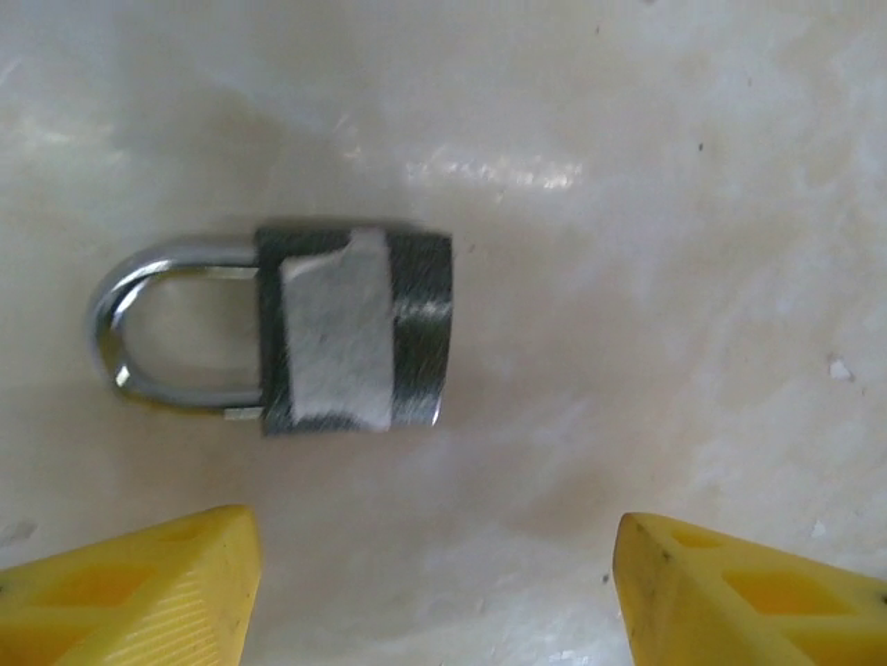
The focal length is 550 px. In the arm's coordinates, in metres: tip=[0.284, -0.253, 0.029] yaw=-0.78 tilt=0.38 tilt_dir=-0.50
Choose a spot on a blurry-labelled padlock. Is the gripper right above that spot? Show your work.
Blurry-labelled padlock: pixel (354, 330)
Spot straight below the gripper: (410, 486)
Error right in the picture ≈ -0.013 m
Error up in the picture ≈ 0.039 m
Picture right, in the arm's axes = (cos(yaw), sin(yaw)) = (cos(-0.78), sin(-0.78)) = (0.711, -0.703)
Picture up, in the arm's axes = (-sin(yaw), cos(yaw)) = (0.703, 0.711)
Move = error right × picture right + error up × picture up = -0.013 × (0.711, -0.703) + 0.039 × (0.703, 0.711) = (0.018, 0.037) m
Target = tip + move = (0.284, -0.253) + (0.018, 0.037) = (0.302, -0.216) m
Distance to move = √(0.018² + 0.037²) = 0.041 m
Lined up (within 0.02 m)? 0.041 ≥ 0.02, so no
